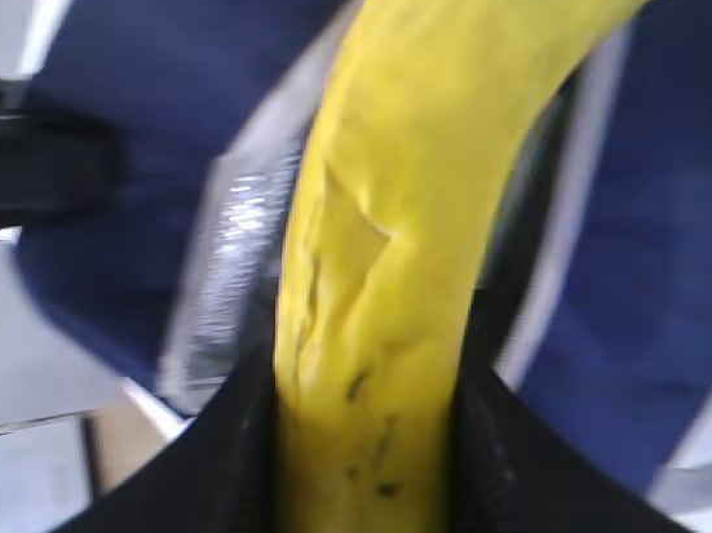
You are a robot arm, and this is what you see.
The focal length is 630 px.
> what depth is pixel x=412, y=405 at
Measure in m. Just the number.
0.092
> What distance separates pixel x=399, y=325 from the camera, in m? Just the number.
0.093
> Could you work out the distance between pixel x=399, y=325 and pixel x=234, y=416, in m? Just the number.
0.027
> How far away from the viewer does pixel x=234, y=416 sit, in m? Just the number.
0.089
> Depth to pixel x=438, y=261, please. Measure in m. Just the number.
0.095
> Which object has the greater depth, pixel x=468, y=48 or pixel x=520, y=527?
pixel x=468, y=48
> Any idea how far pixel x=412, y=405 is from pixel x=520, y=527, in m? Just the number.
0.029
